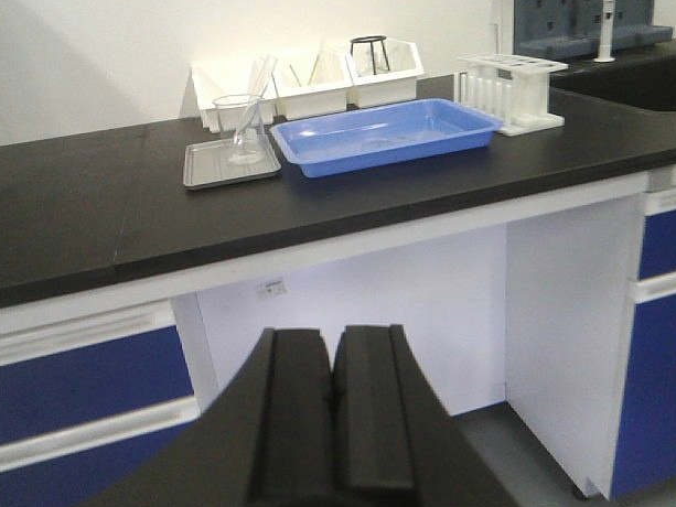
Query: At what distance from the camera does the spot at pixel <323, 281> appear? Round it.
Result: 110 centimeters.
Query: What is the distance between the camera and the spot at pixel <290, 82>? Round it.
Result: 127 centimeters.
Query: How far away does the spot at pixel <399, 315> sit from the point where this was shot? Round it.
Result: 118 centimeters.
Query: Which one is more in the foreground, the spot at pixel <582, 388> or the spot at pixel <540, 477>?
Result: The spot at pixel <582, 388>.
